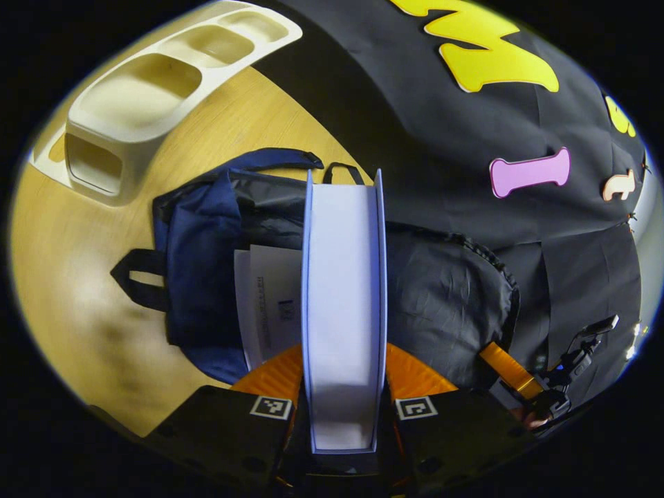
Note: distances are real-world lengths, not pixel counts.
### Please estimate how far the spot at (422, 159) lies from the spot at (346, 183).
Around 20.6 cm

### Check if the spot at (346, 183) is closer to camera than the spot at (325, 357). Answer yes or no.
No

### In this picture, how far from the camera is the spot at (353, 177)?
Around 54.2 cm

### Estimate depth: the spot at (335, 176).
Around 47.2 cm

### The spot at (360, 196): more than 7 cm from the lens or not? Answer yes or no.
Yes

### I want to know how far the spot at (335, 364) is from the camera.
Around 9.8 cm

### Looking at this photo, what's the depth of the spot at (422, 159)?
Around 47.2 cm

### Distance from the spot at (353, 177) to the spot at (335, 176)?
Around 8.9 cm

